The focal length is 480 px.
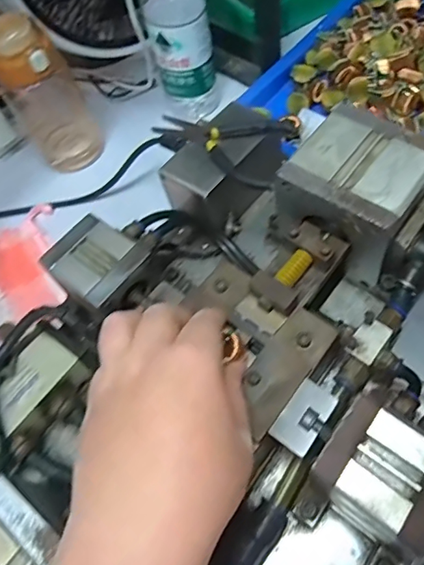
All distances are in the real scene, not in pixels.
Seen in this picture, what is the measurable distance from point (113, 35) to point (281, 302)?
0.414m

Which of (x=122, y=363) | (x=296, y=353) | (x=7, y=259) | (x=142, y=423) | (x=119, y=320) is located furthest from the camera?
(x=7, y=259)

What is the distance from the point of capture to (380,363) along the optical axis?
0.321m

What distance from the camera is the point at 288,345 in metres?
0.317

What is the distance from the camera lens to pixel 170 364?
0.761 feet

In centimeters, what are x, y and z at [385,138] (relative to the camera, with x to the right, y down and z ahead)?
(13.1, -10.8, 34.7)

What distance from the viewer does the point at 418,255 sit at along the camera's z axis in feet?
1.125

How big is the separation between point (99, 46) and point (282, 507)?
1.655ft

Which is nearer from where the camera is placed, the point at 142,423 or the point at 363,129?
the point at 142,423

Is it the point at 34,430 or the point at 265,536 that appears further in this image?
the point at 34,430

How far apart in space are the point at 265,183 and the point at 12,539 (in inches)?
10.45

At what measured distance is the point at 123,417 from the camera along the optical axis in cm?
22.5

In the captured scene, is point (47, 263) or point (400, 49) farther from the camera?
point (400, 49)

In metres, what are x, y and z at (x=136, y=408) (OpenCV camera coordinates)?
(-0.032, 0.055, 0.224)

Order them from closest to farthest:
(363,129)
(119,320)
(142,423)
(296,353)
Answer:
(142,423)
(119,320)
(296,353)
(363,129)

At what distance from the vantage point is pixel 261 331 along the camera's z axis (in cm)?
32.5

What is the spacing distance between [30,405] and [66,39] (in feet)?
1.250

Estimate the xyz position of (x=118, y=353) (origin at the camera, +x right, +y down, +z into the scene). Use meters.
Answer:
(-0.047, 0.036, 0.258)

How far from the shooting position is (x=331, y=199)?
12.83 inches

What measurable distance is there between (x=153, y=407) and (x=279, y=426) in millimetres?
105

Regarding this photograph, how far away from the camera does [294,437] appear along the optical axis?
0.291 metres

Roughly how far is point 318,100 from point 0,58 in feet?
1.084

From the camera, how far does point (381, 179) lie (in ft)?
1.065
